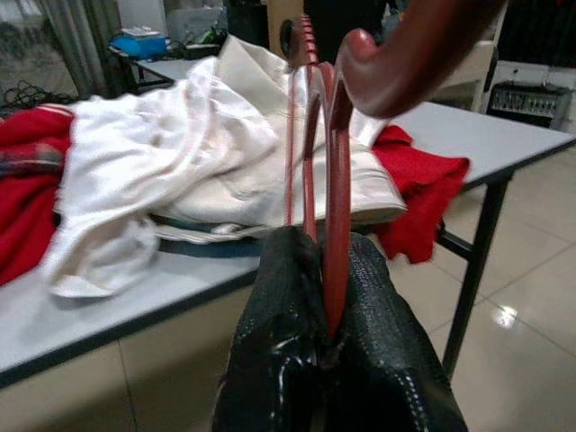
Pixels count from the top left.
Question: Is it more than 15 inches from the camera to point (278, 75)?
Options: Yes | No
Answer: Yes

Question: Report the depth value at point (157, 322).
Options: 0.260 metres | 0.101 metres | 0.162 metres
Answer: 0.260 metres

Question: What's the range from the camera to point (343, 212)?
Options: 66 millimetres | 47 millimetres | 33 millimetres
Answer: 66 millimetres

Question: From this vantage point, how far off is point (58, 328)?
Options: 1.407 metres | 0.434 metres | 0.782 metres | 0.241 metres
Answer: 0.241 metres

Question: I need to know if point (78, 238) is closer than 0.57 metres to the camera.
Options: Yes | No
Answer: Yes

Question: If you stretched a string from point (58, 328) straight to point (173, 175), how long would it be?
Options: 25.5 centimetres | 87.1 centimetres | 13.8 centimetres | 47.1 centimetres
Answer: 13.8 centimetres

